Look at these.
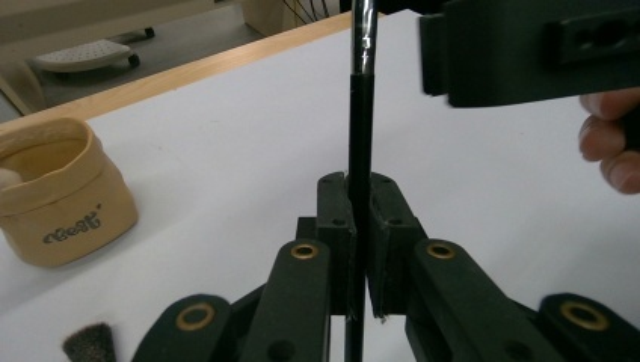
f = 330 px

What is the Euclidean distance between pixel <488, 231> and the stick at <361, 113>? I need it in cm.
approximately 20.5 cm
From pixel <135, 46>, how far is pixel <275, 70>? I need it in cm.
approximately 184.8 cm
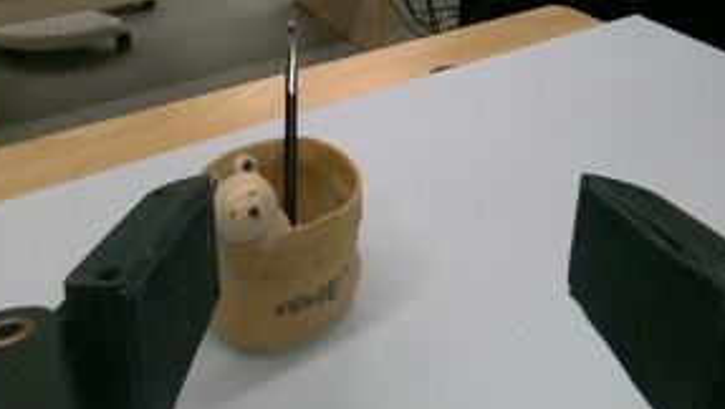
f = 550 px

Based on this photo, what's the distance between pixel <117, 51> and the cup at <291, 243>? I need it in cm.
approximately 180.8 cm
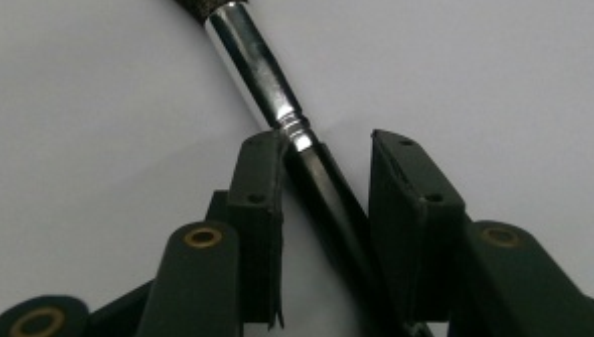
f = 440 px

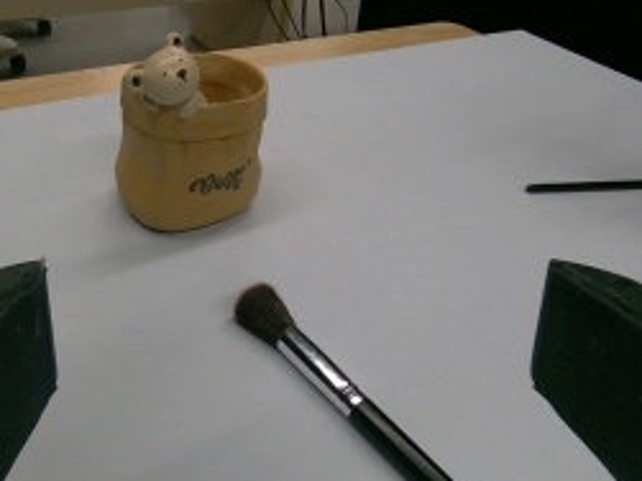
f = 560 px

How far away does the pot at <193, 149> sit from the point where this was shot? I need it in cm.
approximately 27.7 cm
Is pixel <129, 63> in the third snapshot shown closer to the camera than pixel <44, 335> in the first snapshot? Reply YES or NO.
YES
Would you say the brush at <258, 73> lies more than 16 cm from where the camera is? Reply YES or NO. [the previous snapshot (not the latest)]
NO
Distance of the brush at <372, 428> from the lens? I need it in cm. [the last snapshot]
approximately 22.5 cm
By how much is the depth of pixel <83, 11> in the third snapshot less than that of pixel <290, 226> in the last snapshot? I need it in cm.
20.8 cm
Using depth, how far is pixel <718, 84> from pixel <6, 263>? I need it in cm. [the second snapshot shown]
approximately 57.7 cm
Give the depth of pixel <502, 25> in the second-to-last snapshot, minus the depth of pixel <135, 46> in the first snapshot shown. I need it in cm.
-171.4 cm
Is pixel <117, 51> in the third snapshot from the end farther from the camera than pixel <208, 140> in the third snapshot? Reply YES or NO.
YES
